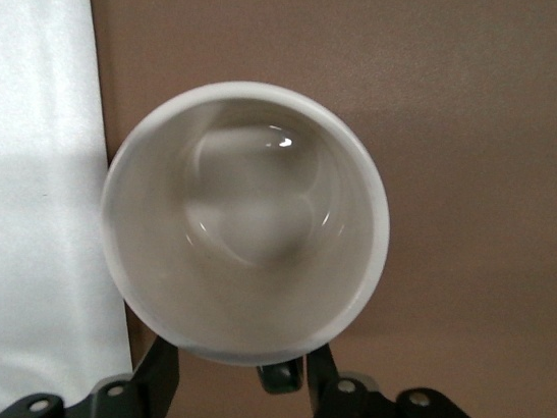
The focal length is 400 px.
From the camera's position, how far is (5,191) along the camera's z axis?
0.710 feet

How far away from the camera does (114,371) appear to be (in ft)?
0.77

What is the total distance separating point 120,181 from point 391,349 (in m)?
0.18

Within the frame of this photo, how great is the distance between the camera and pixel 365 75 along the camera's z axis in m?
0.20

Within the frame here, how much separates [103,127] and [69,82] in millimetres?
29

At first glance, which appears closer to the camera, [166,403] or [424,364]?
[166,403]

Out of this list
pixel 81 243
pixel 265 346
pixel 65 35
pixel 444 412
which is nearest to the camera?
pixel 444 412

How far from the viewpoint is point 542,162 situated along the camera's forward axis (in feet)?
0.66

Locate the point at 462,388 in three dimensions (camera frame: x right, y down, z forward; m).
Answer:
(0.106, 0.103, 0.229)

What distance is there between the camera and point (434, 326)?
22.2 centimetres

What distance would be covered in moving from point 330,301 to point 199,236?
9.0 cm

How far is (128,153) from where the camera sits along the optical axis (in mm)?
110

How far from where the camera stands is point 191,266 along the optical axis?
0.18 metres

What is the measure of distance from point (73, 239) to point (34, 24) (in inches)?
4.52

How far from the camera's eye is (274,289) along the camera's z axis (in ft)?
0.59

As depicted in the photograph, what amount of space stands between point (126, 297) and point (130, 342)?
125mm

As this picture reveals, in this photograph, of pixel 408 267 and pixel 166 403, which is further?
pixel 408 267

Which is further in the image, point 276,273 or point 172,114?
point 276,273

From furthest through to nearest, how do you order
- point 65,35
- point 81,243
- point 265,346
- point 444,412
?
point 81,243 → point 65,35 → point 265,346 → point 444,412

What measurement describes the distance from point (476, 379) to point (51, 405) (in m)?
0.22

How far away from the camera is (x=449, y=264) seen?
0.702 ft

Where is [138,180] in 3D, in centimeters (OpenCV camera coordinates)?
(-4.7, -0.9, 13.1)

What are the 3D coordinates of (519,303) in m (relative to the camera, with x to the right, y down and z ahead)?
(0.131, 0.051, 0.216)
